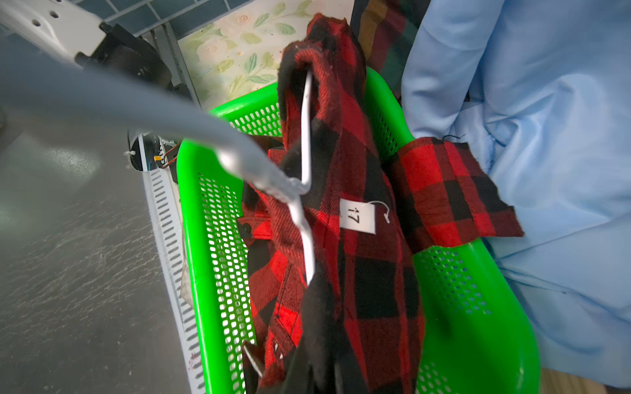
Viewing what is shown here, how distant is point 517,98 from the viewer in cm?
19.7

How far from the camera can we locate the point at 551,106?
0.202m

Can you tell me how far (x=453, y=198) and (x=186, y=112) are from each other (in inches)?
8.43

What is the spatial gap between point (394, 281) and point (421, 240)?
0.313ft

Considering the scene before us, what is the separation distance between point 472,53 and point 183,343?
0.422 m

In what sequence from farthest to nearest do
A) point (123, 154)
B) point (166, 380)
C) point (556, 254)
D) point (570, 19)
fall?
point (123, 154), point (166, 380), point (556, 254), point (570, 19)

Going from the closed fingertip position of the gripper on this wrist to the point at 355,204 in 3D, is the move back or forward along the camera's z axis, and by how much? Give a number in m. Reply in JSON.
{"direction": "forward", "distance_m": 0.049}

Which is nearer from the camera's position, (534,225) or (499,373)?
(499,373)

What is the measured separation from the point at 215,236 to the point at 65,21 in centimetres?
25.5

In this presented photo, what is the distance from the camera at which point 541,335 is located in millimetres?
207

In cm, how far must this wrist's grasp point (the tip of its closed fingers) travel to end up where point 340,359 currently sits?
2.7

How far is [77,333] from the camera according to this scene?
318 millimetres

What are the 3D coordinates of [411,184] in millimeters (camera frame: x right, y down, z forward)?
(96, -17, 226)

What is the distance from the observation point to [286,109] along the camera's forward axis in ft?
0.454

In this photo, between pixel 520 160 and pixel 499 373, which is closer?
pixel 499 373

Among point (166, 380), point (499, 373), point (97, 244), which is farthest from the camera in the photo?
point (97, 244)

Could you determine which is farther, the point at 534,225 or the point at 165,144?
the point at 165,144

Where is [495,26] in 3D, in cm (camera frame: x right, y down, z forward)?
(12.9, -12.0, 16.0)

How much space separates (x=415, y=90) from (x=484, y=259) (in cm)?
15.0

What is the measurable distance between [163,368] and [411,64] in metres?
0.432

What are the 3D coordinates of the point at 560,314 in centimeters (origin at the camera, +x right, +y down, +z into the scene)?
(22.8, 9.8, 20.7)

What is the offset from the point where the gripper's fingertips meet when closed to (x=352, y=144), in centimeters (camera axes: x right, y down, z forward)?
(2.4, -8.9, 6.2)

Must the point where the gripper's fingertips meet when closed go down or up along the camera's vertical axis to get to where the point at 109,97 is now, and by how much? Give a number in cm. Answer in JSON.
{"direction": "up", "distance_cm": 7.2}

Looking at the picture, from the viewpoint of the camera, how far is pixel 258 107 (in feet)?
1.003

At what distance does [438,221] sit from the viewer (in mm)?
207

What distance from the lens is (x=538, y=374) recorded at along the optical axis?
0.169 metres

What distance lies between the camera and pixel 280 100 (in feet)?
0.454
